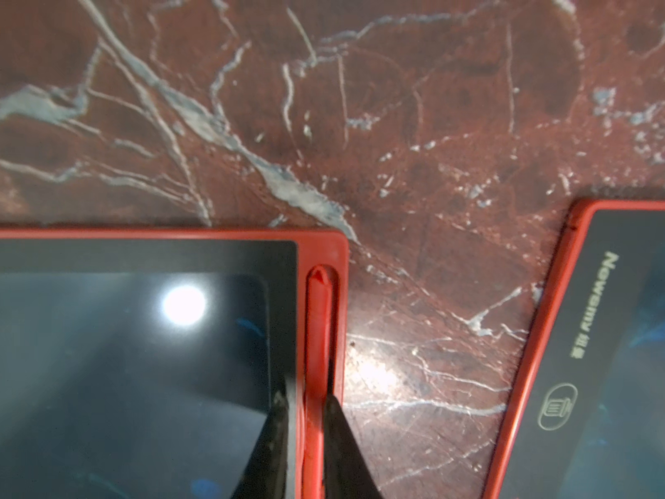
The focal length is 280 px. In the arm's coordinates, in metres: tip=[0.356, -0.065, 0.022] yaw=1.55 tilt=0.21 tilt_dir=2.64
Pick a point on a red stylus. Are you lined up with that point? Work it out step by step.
Red stylus: at (318, 345)
Where the gripper would land: (303, 402)
Error right in the image ≈ 0.005 m
Error up in the image ≈ 0.022 m
Image right, in the arm's axes = (cos(yaw), sin(yaw)) = (cos(1.55), sin(1.55)) = (0.021, 1.000)
Image up, in the arm's axes = (-sin(yaw), cos(yaw)) = (-1.000, 0.021)
Move = error right × image right + error up × image up = 0.005 × (0.021, 1.000) + 0.022 × (-1.000, 0.021) = (-0.022, 0.005) m
Target = tip + move = (0.356, -0.065) + (-0.022, 0.005) = (0.334, -0.060) m
Length of the move = √((-0.022)² + 0.005²) = 0.023 m
Lined up (within 0.02 m)? 0.023 ≥ 0.02, so no
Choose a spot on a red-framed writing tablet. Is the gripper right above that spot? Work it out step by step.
Red-framed writing tablet: at (78, 367)
Where the gripper would land: (303, 402)
Error right in the image ≈ -0.071 m
Error up in the image ≈ 0.017 m
Image right, in the arm's axes = (cos(yaw), sin(yaw)) = (cos(1.55), sin(1.55)) = (0.021, 1.000)
Image up, in the arm's axes = (-sin(yaw), cos(yaw)) = (-1.000, 0.021)
Move = error right × image right + error up × image up = -0.071 × (0.021, 1.000) + 0.017 × (-1.000, 0.021) = (-0.018, -0.071) m
Target = tip + move = (0.356, -0.065) + (-0.018, -0.071) = (0.338, -0.136) m
Length of the move = √((-0.018)² + (-0.071)²) = 0.073 m
Lined up (within 0.02 m)? 0.073 ≥ 0.02, so no
